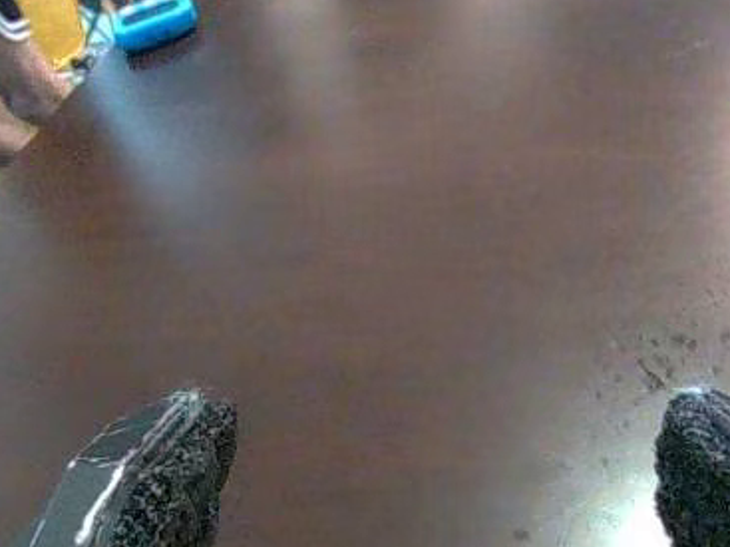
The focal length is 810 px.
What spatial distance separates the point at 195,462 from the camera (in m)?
0.097

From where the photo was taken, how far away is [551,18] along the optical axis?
0.535 metres

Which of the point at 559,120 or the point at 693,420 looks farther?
the point at 559,120

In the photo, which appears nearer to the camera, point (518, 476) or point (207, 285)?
point (518, 476)

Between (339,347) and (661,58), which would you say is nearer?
(339,347)

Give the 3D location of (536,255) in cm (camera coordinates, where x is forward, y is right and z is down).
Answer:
(35.2, 7.4, -0.8)

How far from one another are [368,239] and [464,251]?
50 millimetres

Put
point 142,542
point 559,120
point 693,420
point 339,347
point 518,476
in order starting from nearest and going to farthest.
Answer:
1. point 142,542
2. point 693,420
3. point 518,476
4. point 339,347
5. point 559,120

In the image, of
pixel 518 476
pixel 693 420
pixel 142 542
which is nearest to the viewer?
pixel 142 542

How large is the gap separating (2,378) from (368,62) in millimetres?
317

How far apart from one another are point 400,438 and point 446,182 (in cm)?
16.1

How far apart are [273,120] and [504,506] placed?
331 millimetres

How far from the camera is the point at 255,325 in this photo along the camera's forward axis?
361 millimetres

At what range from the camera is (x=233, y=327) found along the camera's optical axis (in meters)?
0.362

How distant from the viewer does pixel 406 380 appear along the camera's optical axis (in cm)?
31.7

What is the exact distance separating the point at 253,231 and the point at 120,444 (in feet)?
1.092

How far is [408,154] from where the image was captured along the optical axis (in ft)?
1.454

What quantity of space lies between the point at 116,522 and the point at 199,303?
30.8cm

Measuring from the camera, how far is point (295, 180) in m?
0.451

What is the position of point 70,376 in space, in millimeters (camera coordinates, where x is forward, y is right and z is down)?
(357, -132, 46)

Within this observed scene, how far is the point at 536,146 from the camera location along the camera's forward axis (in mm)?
417

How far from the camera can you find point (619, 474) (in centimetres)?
25.9

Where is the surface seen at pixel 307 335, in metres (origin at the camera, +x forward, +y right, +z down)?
(0.349, -0.025, 0.027)
